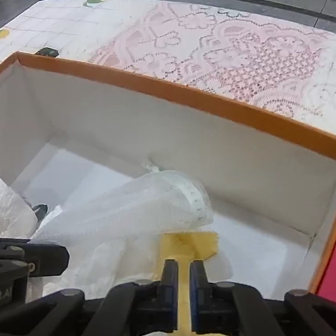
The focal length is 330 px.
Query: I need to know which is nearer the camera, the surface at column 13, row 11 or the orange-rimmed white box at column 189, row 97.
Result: orange-rimmed white box at column 189, row 97
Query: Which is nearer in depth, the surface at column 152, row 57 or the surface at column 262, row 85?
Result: surface at column 262, row 85
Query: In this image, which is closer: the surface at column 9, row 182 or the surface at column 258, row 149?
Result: surface at column 258, row 149
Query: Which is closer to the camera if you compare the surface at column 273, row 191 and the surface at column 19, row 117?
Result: surface at column 273, row 191
